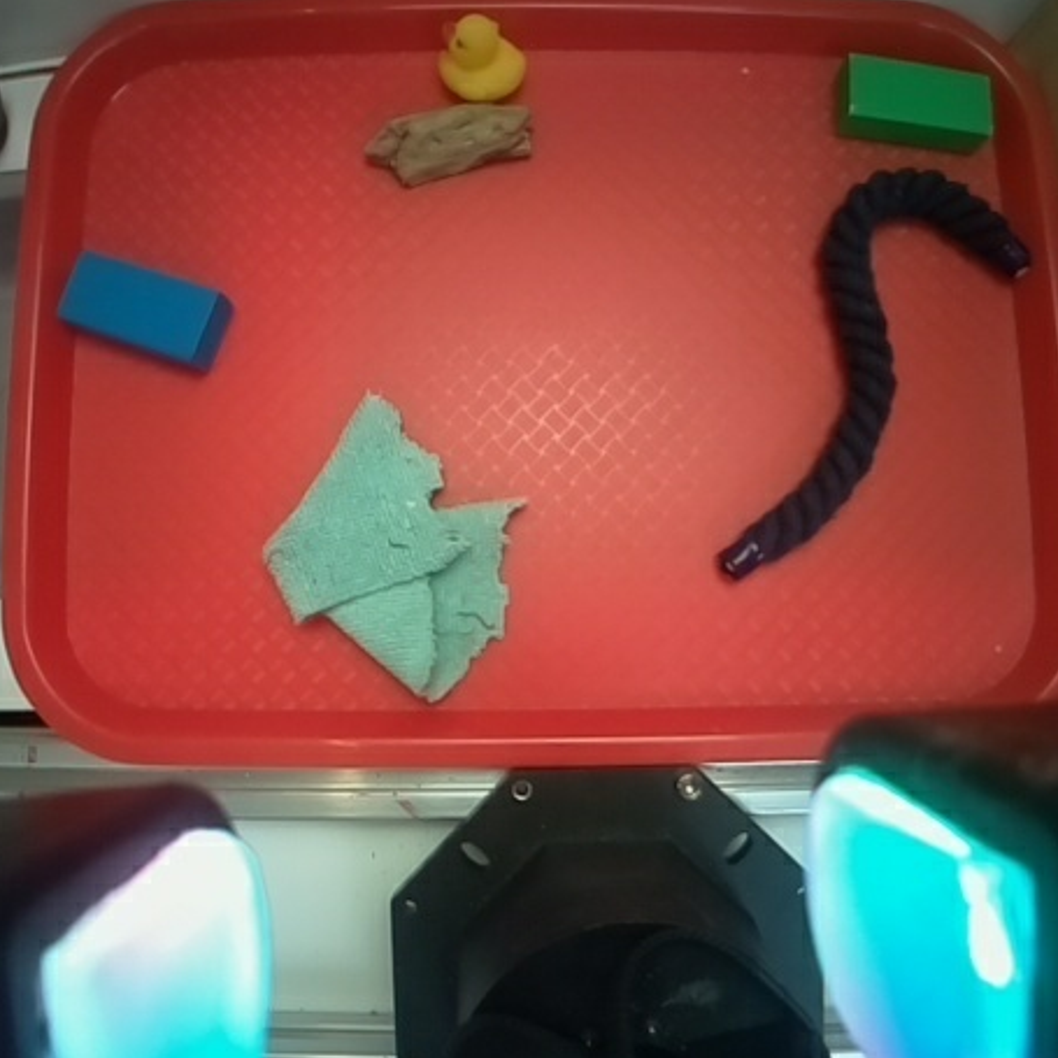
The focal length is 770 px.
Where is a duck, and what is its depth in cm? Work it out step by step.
Pixel: (482, 66)
Edge pixels: (449, 87), (506, 39)
Size in pixels = sqrt((506 - 449)**2 + (87 - 39)**2) = 75 px
Real size ~ 2.9 cm
Depth = focal length * real size / size in pixels = 770 * 2.9 / 75 = 29.8 cm
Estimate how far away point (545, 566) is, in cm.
29.4
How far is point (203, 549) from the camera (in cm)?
29.2
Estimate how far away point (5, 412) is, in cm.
29.6
